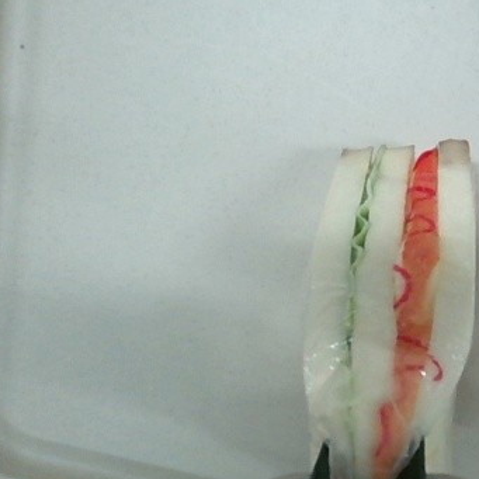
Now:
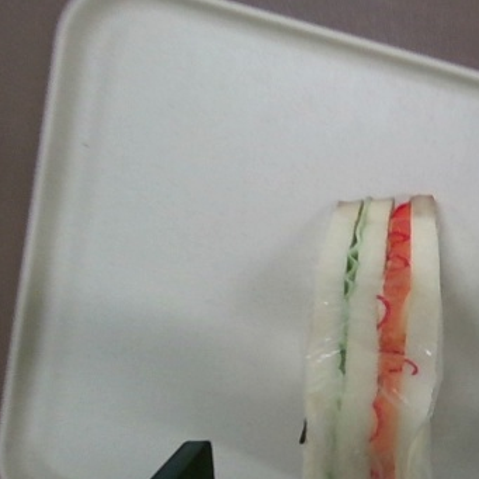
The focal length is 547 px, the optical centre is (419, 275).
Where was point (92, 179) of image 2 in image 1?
[32, 88]
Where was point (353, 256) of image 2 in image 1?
moved
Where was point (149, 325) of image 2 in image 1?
[112, 261]
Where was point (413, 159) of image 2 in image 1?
[412, 58]
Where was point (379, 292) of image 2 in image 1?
moved
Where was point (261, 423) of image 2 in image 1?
[245, 371]
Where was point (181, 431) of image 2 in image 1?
[155, 382]
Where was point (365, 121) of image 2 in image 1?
[354, 12]
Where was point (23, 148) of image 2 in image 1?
out of view
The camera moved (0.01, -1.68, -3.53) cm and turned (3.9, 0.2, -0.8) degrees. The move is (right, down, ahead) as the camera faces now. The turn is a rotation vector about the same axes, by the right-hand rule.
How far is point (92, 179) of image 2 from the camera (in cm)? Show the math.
In image 1: (32, 88)
Lens distortion: small
Without the rotation = (32, 88) rotated by (-3.9, -0.2, 0.8) degrees = (40, 123)
Shift in y = 123 − 179 = -56 px
Pixels from centre = 123 − 275 = -152 px
Depth = (focal length × move down − pixels from centre × move ahead) ÷ shift = (547 × (-1.68) − (-152) × (-3.53)) ÷ (-56) = (-918.96 − 536.56) ÷ (-56) = -1455.52 ÷ (-56) = 26.0 cm
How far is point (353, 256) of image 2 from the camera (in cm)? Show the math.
In image 1: it moved, so can't triangulate
Depth ≈ 22.5 cm
